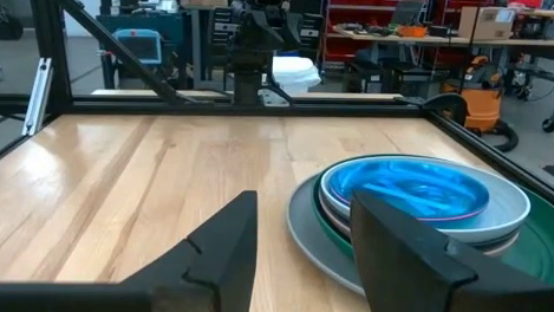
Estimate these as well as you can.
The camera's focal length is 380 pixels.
[INFO] the point at (443, 70) vs the point at (300, 78) closest: The point at (300, 78).
[INFO] the point at (451, 67) camera range: 3.46 m.
[INFO] distant one of the point at (508, 62), the point at (454, 275): The point at (508, 62).
[INFO] nearer to lens (the point at (405, 5) / the point at (15, 102)): The point at (15, 102).
[INFO] the point at (405, 5) to the point at (451, 67) dist: 0.70 m.
[INFO] true distance the point at (508, 62) to the point at (454, 275): 4.45 m.
